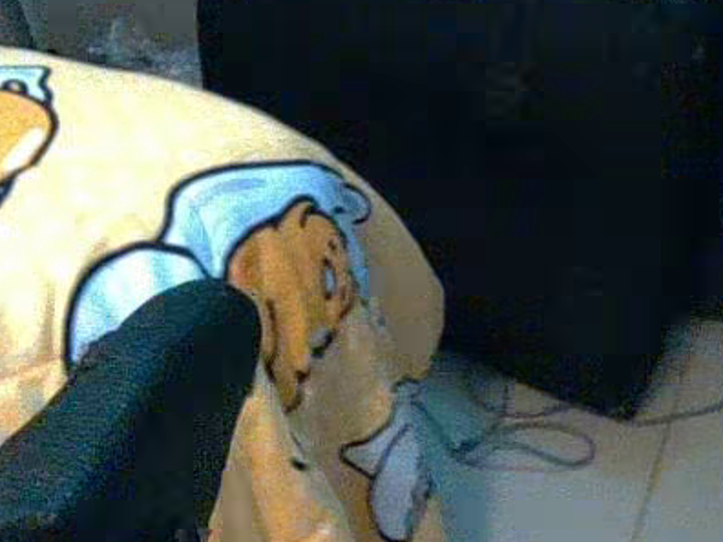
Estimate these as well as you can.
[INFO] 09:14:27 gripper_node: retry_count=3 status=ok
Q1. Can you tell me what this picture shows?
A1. A yellowish fabric printed with cartoon bears is in front of a large dark object, with a pale tiled floor and a thin cable at the lower right.

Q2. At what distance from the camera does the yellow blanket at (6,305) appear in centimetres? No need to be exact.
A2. 40 cm

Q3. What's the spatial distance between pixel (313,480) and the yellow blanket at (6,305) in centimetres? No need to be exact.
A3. 21 cm

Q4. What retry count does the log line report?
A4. The log line reports a retry count of 3.

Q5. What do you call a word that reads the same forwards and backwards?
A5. A palindrome

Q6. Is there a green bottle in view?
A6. No, there isn't one.

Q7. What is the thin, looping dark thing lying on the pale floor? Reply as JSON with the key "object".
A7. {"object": "cable"}

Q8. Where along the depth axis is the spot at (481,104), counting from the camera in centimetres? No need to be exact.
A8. 82 cm

